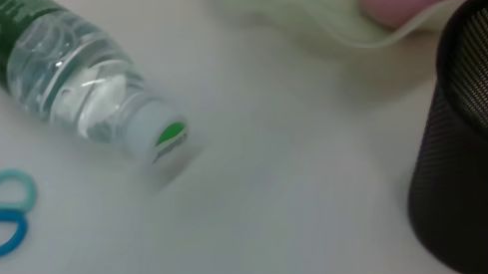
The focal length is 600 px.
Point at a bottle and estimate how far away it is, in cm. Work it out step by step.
Location: (61, 68)
Edge pixels: (33, 113), (88, 22)
Span in the image = √((88 - 33)² + (113 - 22)²) = 106 px
True span ≈ 5.9 cm
Distance from the camera = focal length · true span / span in the image = 600 · 5.9 / 106 = 33.4 cm
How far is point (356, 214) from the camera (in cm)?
30.4
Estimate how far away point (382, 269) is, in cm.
29.0
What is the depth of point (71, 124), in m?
0.329
